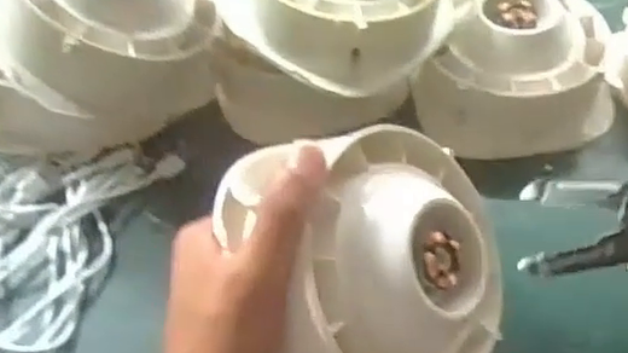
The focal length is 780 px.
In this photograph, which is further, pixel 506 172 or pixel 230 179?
pixel 506 172

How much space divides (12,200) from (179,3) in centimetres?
16.4

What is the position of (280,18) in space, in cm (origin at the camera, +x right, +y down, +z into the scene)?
(-2.0, -10.0, 51.1)

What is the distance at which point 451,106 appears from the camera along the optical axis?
0.522 m

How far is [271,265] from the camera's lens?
1.014 ft

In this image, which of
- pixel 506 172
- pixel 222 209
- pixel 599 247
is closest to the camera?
pixel 599 247

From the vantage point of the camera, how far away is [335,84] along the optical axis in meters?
0.499

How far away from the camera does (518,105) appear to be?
51.3 cm

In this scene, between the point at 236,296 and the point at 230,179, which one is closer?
the point at 236,296

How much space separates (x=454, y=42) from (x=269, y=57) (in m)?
0.124

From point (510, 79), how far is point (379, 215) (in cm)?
21.2

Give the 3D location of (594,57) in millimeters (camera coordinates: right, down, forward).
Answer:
(192, -81, 523)

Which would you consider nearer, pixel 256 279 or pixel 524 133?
pixel 256 279

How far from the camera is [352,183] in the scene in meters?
0.343

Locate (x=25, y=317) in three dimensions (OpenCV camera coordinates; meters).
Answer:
(-0.167, 0.083, 0.466)

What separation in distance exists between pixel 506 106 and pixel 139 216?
0.252 meters

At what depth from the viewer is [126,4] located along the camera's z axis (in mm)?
520

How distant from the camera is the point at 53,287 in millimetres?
481

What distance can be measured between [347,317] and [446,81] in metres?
0.246

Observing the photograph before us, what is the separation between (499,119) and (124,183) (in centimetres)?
25.2

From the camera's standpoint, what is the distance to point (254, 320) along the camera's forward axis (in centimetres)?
31.2

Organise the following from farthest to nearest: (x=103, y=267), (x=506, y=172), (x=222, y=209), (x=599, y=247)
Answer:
1. (x=506, y=172)
2. (x=103, y=267)
3. (x=222, y=209)
4. (x=599, y=247)

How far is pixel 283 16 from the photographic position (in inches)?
20.09
